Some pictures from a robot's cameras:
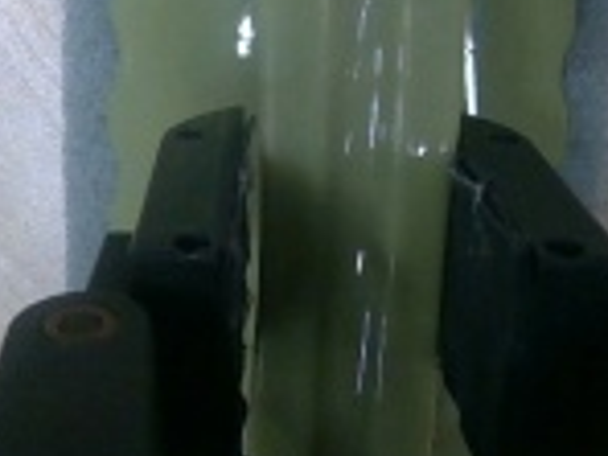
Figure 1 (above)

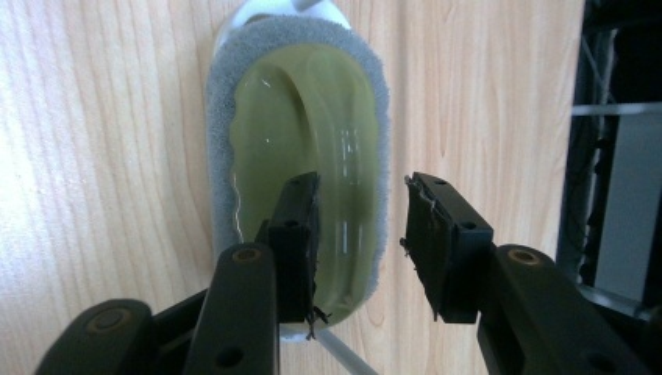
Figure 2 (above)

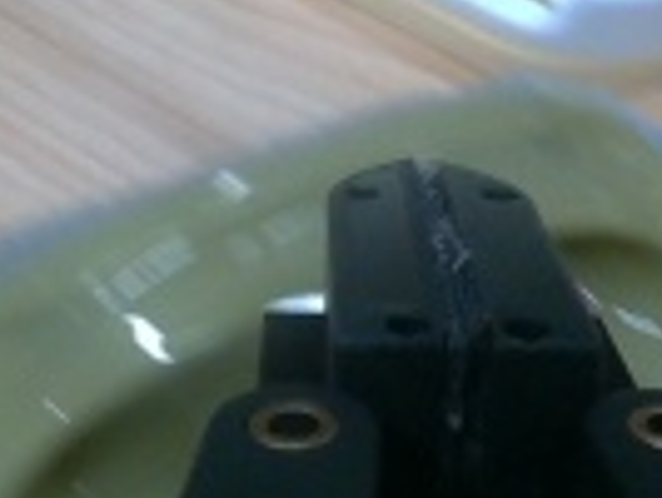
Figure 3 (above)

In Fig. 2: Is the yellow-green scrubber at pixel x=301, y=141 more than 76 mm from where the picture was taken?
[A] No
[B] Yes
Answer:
B
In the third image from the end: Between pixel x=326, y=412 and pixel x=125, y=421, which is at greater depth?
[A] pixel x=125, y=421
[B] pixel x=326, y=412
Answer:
B
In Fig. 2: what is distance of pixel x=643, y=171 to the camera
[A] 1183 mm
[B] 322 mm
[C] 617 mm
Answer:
A
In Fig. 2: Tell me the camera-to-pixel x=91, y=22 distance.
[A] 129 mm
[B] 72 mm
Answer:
A
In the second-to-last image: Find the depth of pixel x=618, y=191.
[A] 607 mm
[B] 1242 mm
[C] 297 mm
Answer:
B
